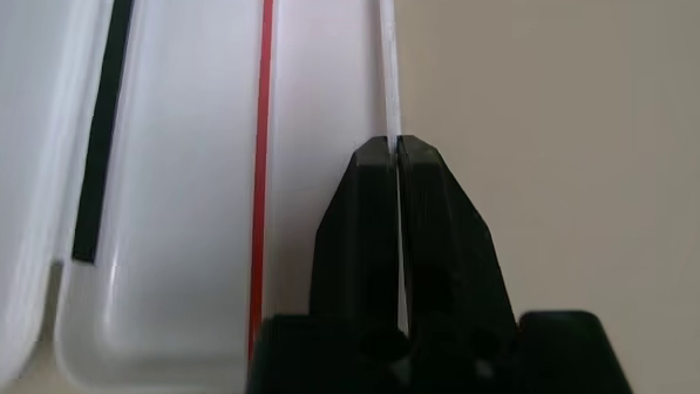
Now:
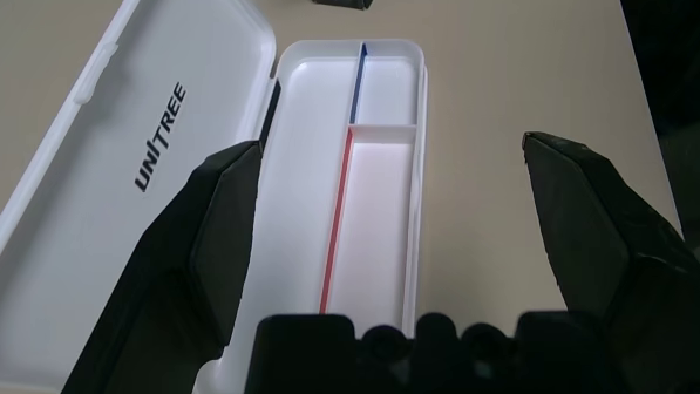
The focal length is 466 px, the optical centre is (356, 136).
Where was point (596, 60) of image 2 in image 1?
out of view
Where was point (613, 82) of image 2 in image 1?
out of view
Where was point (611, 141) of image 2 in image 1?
out of view
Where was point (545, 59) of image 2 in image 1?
out of view
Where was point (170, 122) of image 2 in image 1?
out of view
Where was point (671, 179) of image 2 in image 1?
out of view
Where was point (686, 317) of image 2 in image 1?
on the gripper
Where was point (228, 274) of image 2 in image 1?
on the gripper
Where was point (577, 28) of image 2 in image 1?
out of view
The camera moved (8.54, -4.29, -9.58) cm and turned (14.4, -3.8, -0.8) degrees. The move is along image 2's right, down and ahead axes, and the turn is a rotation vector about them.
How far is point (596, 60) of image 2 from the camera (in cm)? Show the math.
Same point in image 1: out of view, so can't triangulate
Depth by eye ≈ 26.1 cm
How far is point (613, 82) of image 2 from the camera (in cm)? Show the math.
Same point in image 1: out of view, so can't triangulate
Depth by eye ≈ 25.2 cm
